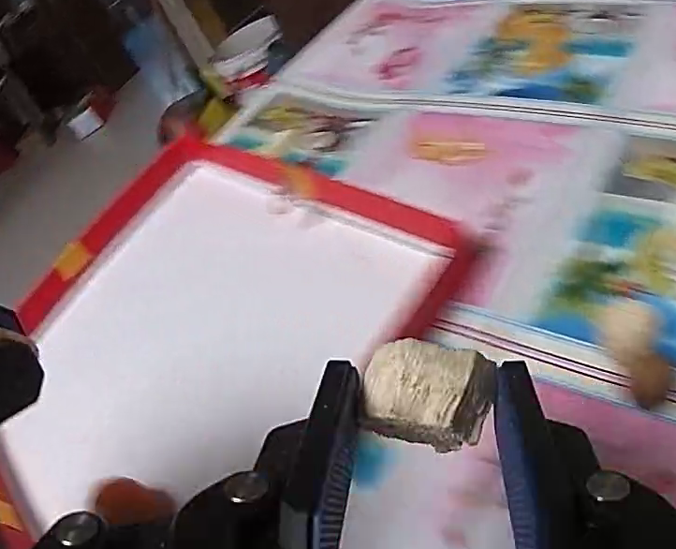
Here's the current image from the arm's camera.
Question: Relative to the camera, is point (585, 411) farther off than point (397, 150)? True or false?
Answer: False.

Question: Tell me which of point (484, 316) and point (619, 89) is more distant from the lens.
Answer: Point (619, 89).

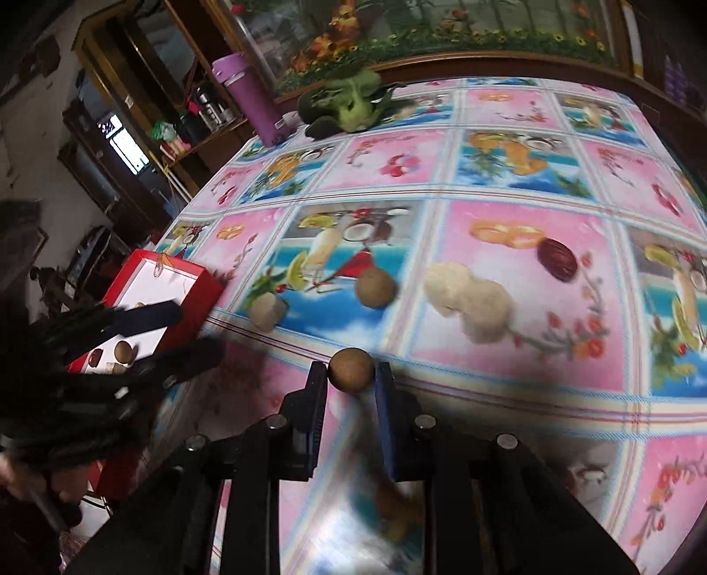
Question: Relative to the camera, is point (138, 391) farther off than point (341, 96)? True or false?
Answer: False.

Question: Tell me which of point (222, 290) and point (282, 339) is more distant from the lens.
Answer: Point (222, 290).

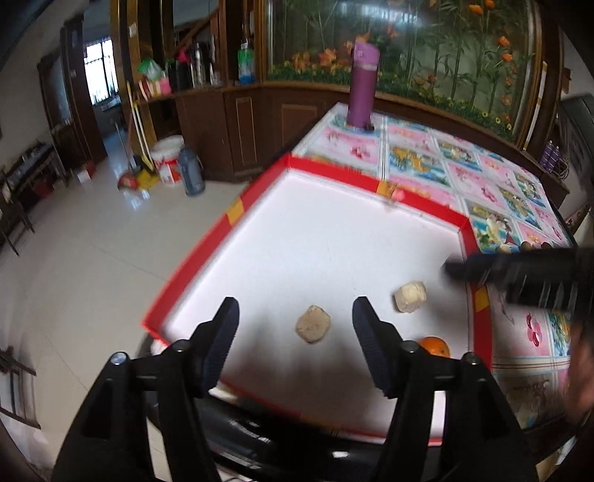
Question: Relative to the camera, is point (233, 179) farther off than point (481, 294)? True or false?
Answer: True.

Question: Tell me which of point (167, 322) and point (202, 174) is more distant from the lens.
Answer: Point (202, 174).

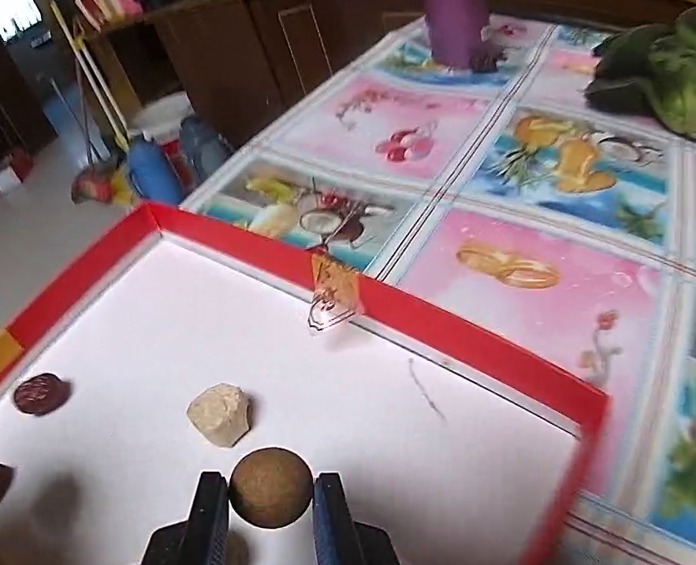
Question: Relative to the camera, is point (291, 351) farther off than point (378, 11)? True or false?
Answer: False.

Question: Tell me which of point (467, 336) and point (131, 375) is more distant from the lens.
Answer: Point (131, 375).

